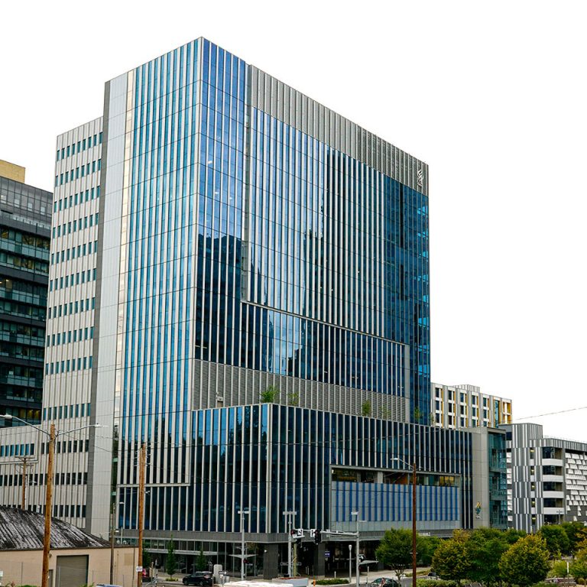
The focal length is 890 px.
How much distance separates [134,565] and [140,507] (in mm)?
13153

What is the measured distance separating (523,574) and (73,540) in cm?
3962

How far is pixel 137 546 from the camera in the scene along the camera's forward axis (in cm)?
7931

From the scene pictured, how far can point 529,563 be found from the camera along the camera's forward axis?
79.9 metres

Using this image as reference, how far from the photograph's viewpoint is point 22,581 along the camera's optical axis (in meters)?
68.5

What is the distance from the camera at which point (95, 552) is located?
7556 cm

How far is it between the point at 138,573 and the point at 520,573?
1377 inches

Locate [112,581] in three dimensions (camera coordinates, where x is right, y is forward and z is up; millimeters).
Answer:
(-15256, 75375, -24287)

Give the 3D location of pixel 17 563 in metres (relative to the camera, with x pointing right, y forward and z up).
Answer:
(-21.23, 68.62, -20.76)

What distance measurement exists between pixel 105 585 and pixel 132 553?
11.5 m

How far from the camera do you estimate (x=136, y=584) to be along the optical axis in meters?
79.2

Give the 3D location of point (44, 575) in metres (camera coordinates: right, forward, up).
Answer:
(-12.99, 46.62, -14.74)

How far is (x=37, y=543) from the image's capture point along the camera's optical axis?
72.4 m

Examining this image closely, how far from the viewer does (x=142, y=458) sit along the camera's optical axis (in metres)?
68.4

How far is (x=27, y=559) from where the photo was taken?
6988 centimetres

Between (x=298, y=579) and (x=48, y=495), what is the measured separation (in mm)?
31994

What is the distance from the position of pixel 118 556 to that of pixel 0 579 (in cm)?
1420

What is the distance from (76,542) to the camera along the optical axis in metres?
75.8
